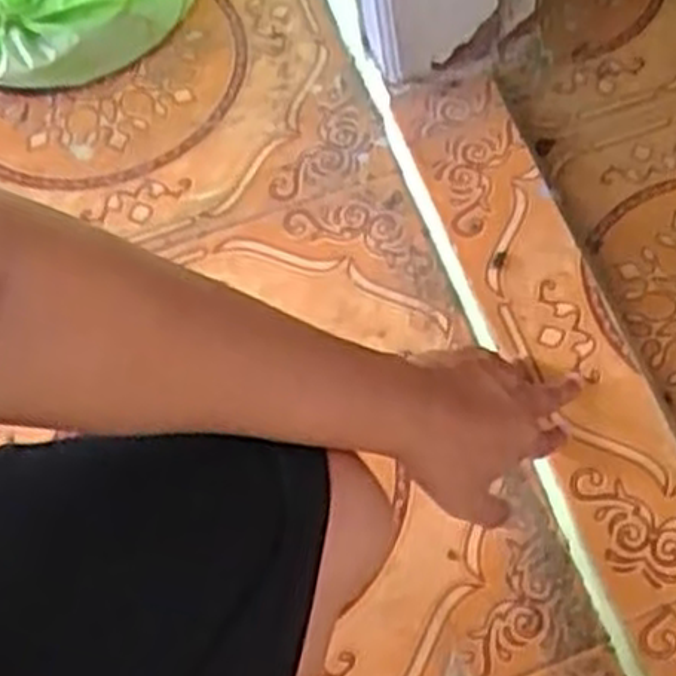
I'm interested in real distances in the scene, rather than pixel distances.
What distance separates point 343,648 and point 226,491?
20.9 centimetres

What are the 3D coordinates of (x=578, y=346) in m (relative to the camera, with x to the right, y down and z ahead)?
(0.169, 0.006, 0.726)

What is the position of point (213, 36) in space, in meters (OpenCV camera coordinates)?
(-0.104, -0.261, 0.949)

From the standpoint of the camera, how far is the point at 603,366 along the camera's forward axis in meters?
0.716

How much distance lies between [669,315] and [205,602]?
44.1cm

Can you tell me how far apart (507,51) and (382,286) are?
21.9 centimetres

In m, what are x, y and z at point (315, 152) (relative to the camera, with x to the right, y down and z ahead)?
(-0.015, -0.150, 0.873)

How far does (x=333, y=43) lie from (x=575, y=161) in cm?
23.5

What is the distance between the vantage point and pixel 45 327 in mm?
408

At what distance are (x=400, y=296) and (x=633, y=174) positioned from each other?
228 millimetres

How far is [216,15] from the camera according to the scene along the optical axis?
0.963 m

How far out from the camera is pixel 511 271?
0.759 m

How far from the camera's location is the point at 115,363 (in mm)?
435

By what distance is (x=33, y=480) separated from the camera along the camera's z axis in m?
0.523

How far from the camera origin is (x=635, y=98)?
0.891 meters

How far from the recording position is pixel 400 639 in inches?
26.57

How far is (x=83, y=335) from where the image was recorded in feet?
1.377

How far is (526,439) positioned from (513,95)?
1.307 ft
